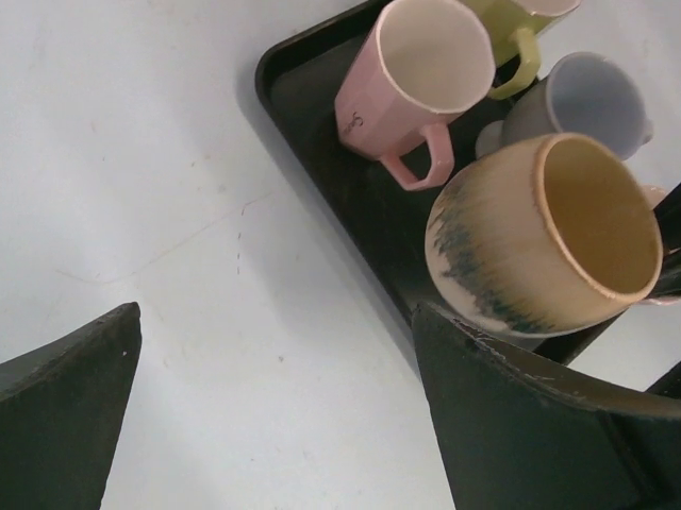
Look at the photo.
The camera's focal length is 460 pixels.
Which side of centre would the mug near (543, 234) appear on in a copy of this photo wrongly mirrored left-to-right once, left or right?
left

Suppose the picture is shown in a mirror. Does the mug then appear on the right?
no

